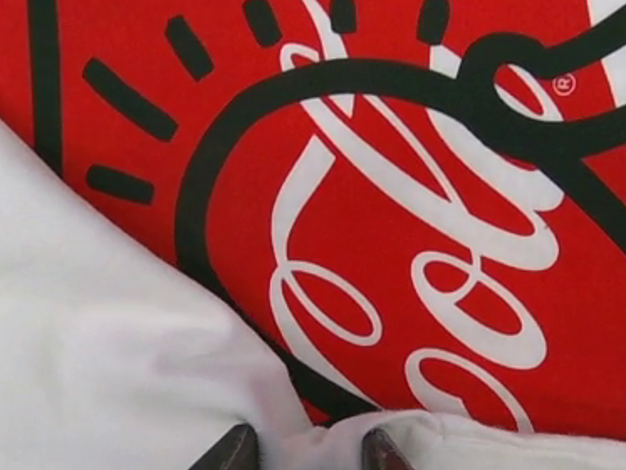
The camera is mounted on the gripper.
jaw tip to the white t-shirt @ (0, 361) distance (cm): 8.5
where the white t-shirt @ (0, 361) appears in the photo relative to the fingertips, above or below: above
